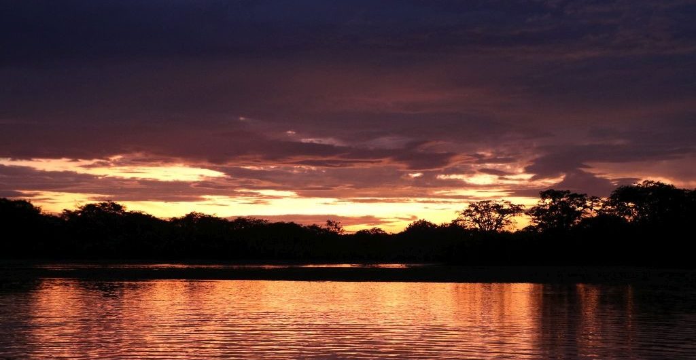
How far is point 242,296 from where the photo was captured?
145 ft

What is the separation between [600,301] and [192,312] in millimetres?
23581

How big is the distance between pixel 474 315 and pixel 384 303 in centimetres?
713

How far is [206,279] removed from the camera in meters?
64.7

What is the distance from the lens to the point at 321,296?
44688mm

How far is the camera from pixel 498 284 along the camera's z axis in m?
59.6

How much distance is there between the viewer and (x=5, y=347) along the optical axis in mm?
23609

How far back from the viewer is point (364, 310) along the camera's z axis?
36250 mm

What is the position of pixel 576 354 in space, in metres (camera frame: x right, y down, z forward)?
(7.16, 5.48, 23.28)

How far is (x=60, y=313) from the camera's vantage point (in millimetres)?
33688

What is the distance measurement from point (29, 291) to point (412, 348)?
3235 centimetres

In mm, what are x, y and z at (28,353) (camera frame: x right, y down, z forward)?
(-9579, 5213, 22328)

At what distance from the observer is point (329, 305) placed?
38531mm

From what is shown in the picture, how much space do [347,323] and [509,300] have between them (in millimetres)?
15720

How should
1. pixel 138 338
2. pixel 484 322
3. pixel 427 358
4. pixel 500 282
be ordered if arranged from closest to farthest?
pixel 427 358, pixel 138 338, pixel 484 322, pixel 500 282

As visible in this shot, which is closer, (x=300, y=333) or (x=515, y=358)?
(x=515, y=358)

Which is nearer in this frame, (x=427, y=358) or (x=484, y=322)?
(x=427, y=358)

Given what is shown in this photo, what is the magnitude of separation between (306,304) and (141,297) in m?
10.9

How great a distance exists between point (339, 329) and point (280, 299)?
14.2 metres

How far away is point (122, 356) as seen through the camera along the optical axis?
22.2 metres

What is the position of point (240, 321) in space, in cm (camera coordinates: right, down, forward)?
(-448, 589, 3094)

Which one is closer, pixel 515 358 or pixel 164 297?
pixel 515 358

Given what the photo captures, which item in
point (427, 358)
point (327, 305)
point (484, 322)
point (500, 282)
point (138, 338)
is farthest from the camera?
point (500, 282)
